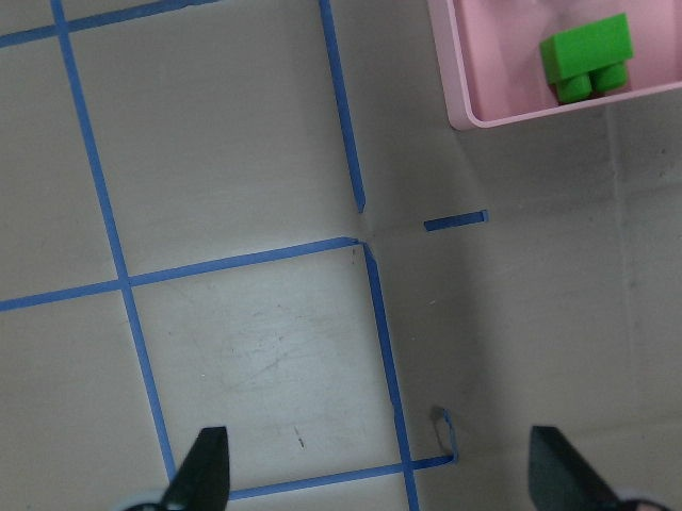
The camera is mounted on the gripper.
the green block at (587, 53) offset left or right of the fingertips - 0.19 m right
the green block at (587, 53) along-axis distance ahead of gripper - 0.28 m
